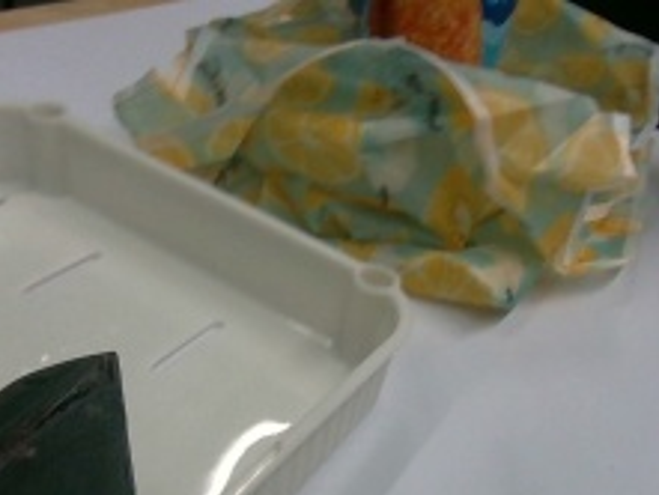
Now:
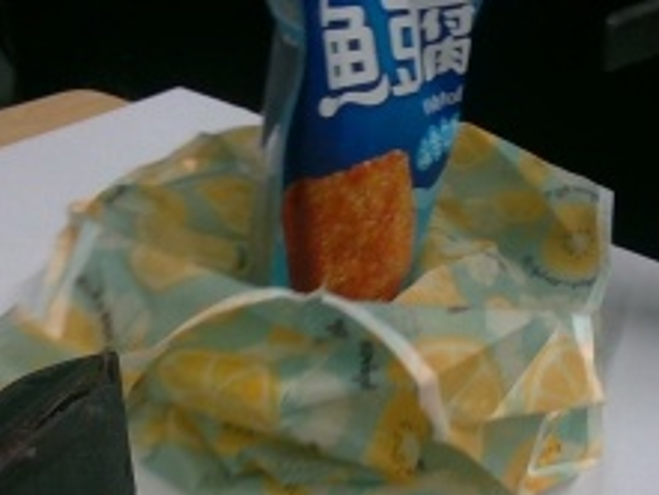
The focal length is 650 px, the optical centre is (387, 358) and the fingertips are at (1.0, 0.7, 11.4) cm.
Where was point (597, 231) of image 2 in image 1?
[650, 83]
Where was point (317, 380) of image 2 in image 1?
[392, 122]
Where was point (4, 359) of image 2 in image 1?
[139, 113]
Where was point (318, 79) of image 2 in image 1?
out of view
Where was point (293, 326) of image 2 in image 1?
[375, 79]
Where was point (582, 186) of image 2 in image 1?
[639, 43]
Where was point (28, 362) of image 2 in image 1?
[159, 115]
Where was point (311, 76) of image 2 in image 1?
out of view
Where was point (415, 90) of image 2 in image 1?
out of view
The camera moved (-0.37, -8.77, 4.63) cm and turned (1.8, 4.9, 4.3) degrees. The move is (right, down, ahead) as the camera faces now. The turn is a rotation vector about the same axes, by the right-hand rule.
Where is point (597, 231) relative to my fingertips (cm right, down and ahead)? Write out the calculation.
In image 1: (650, 83)
Lens distortion: small
Corrected for the turn = (650, 83) rotated by (-1.8, -4.9, -4.3) degrees = (565, 98)
Parallax in y = 98 - 231 = -133 px
Pixels from centre = 98 - 358 = -260 px
Depth = (focal length × move down - pixels from centre × move ahead) / parallax = (650 × (-8.77) - (-260) × 4.63) / (-133) = (-5700.5 - (-1203.8)) / (-133) = -4496.7 / (-133) = 33.8 cm
Right of the camera = (x - centre x) × depth / focal length = (597 - 387) × 33.8 / 650 = 10.9 cm
Down from the camera = (y - centre y) × depth / focal length = (231 - 358) × 33.8 / 650 = -6.6 cm
From the fingertips = (right, down, depth) - fingertips = (10.9, -6.6, 33.8) - (1.0, 0.7, 11.4) = (9.9, -7.3, 22.4) cm
Would the fingertips close on that exact spot? no
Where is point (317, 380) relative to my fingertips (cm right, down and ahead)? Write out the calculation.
In image 1: (392, 122)
Lens distortion: small
Corrected for the turn = (392, 122) rotated by (-1.8, -4.9, -4.3) degrees = (320, 146)
Parallax in y = 146 - 380 = -234 px
Pixels from centre = 146 - 358 = -212 px
Depth = (focal length × move down - pixels from centre × move ahead) / parallax = (650 × (-8.77) - (-212) × 4.63) / (-234) = (-5700.5 - (-981.56)) / (-234) = -4718.94 / (-234) = 20.2 cm
Right of the camera = (x - centre x) × depth / focal length = (317 - 387) × 20.2 / 650 = -2.2 cm
Down from the camera = (y - centre y) × depth / focal length = (380 - 358) × 20.2 / 650 = 0.7 cm
From the fingertips = (right, down, depth) - fingertips = (-2.2, 0.7, 20.2) - (1.0, 0.7, 11.4) = (-3.2, 0.0, 8.8) cm
Would the fingertips close on that exact spot? no
